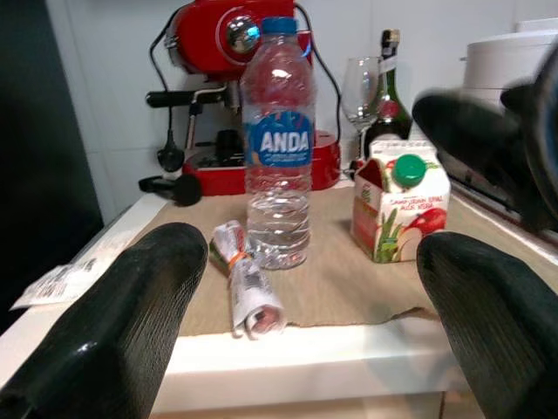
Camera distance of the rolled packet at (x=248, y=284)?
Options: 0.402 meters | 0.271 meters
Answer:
0.271 meters
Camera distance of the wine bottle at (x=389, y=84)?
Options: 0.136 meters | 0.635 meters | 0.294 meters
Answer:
0.635 meters
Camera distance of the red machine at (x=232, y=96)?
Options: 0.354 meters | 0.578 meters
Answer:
0.578 meters
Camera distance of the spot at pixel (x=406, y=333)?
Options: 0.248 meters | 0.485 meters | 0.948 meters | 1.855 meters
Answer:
0.248 meters
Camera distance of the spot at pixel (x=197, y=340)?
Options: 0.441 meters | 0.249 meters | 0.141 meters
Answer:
0.249 meters
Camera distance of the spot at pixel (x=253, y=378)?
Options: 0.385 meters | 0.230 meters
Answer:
0.230 meters
